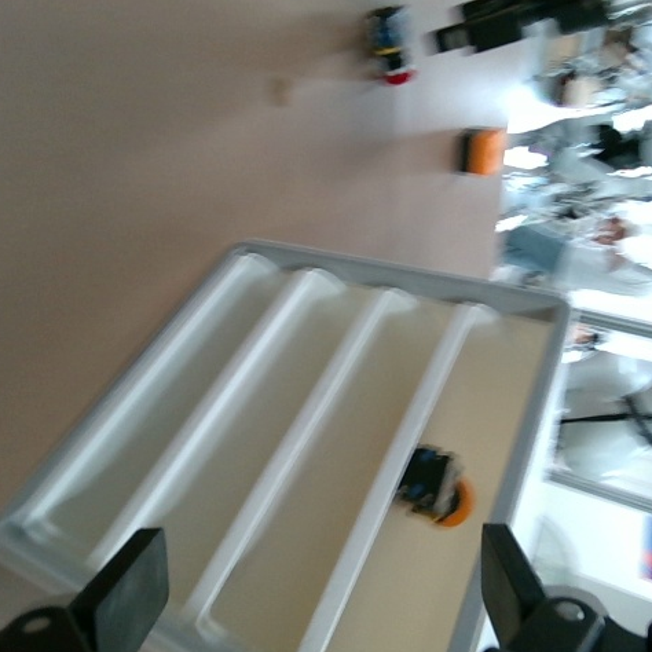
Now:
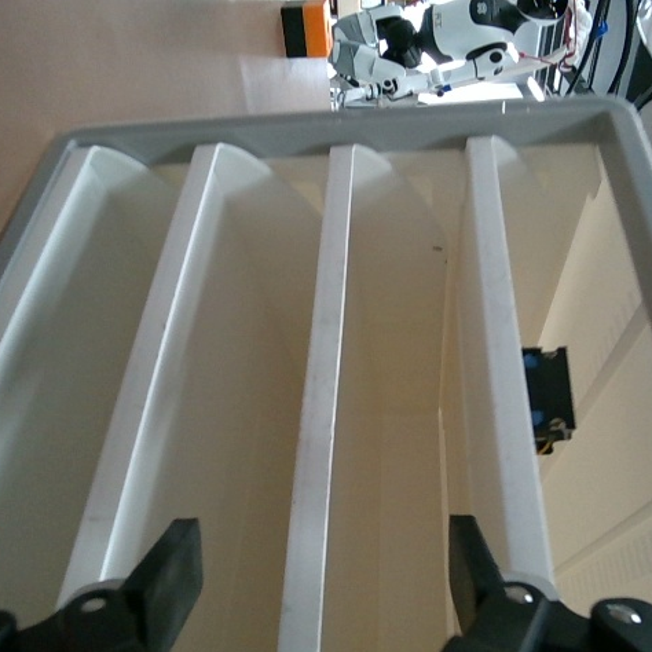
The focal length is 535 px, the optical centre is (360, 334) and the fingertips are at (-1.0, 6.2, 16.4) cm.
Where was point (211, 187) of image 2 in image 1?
[303, 294]
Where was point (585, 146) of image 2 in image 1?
[546, 323]
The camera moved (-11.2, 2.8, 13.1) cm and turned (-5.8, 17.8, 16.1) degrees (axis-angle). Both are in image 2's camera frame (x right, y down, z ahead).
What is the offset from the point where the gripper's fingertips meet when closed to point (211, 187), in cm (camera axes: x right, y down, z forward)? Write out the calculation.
Match in image 1: (303, 294)
Lens distortion: small
Without the rotation = (303, 294) rotated by (5.8, -17.8, -16.1) degrees = (105, 277)
Parallax in x = 105 - 211 = -106 px
Pixels from centre = 105 - 360 = -255 px
Depth = (focal length * move right - pixels from centre * move ahead) / parallax = (535 * (-11.2) - (-255) * 13.1) / (-106) = (-5992 - (-3340.5)) / (-106) = -2651.5 / (-106) = 25.0 cm
Right of the camera = (x - centre x) * depth / focal length = (211 - 360) * 25.0 / 535 = -7.0 cm
Down from the camera = (y - centre y) * depth / focal length = (187 - 334) * 25.0 / 535 = -6.9 cm
Offset = (right, down, depth) - fingertips = (-7.0, -6.9, 25.0) - (-1.0, 6.2, 16.4) = (-6.0, -13.1, 8.6) cm
Between the fingers? no
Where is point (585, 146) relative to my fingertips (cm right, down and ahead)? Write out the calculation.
Match in image 1: (546, 323)
Lens distortion: small
Without the rotation = (546, 323) rotated by (5.8, -17.8, -16.1) degrees = (359, 244)
Parallax in x = 359 - 585 = -226 px
Pixels from centre = 359 - 360 = -1 px
Depth = (focal length * move right - pixels from centre * move ahead) / parallax = (535 * (-11.2) - (-1) * 13.1) / (-226) = (-5992 - (-13.1)) / (-226) = -5978.9 / (-226) = 26.5 cm
Right of the camera = (x - centre x) * depth / focal length = (585 - 360) * 26.5 / 535 = 11.1 cm
Down from the camera = (y - centre y) * depth / focal length = (146 - 334) * 26.5 / 535 = -9.3 cm
Offset = (right, down, depth) - fingertips = (11.1, -9.3, 26.5) - (-1.0, 6.2, 16.4) = (12.1, -15.5, 10.1) cm
Between the fingers? no
